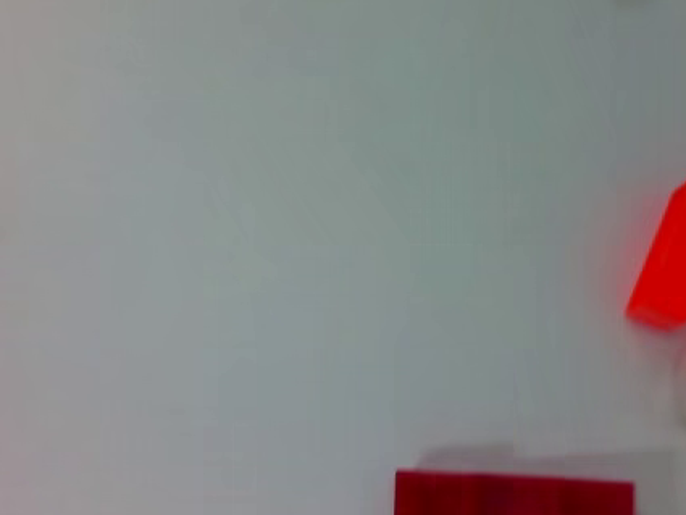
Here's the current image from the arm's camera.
**I need the actual distance from the dark red bar at (515, 512) to the spot at (273, 118), not the on-screen one.**
The distance is about 0.102m.

**What's the distance from my viewpoint to the spot at (273, 118)?**
Roughly 0.226m.

**How distant is the spot at (12, 489) from the spot at (231, 462)?**
About 0.045m, straight-line.

**Judging from the image, how far is the spot at (16, 444) from the spot at (144, 452)?**
Just about 0.026m.

**From this vantage point, how far off is the dark red bar at (515, 512)?**
0.197m.

**please estimate depth for the spot at (231, 462)**
It's about 0.211m away.

**What depth would a depth sensor at the camera report for the spot at (388, 75)?**
That's 0.226m.

